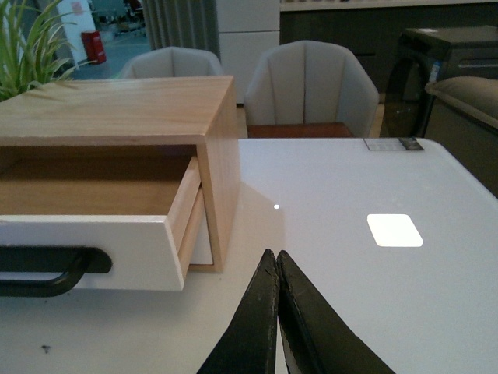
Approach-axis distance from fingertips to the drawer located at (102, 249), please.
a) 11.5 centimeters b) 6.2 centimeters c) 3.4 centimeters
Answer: a) 11.5 centimeters
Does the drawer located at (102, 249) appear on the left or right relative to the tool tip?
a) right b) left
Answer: b) left
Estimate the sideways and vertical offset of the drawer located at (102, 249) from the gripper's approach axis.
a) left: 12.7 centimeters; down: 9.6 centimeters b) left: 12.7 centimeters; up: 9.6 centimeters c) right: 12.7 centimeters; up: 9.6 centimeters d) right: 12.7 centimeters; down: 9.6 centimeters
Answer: a) left: 12.7 centimeters; down: 9.6 centimeters
